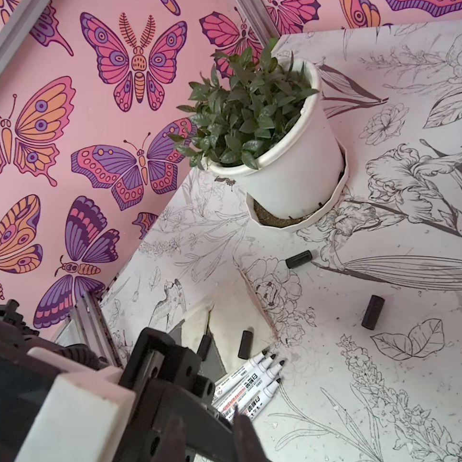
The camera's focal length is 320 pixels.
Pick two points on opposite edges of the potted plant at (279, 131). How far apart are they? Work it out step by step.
Physical span ~ 21.8 cm
Endpoints: (198, 82), (342, 169)
Apparent span = sqrt((342 - 198)**2 + (169 - 82)**2) = 168 px
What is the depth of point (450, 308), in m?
0.314
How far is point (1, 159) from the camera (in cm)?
61.0
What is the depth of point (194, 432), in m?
0.146
